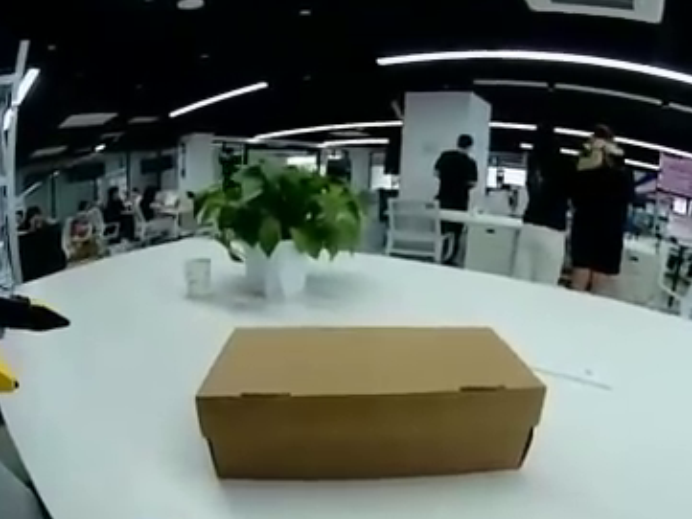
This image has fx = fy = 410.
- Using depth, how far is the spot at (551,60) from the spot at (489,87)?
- about 169.1 cm
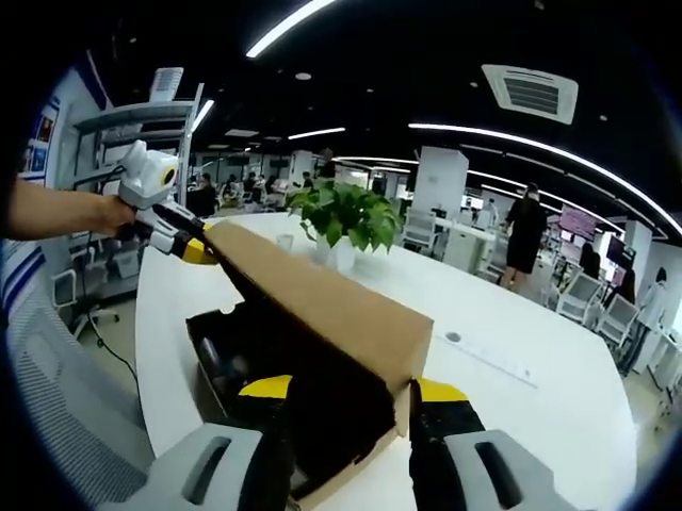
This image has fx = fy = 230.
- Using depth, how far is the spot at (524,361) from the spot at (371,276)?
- about 55.2 cm
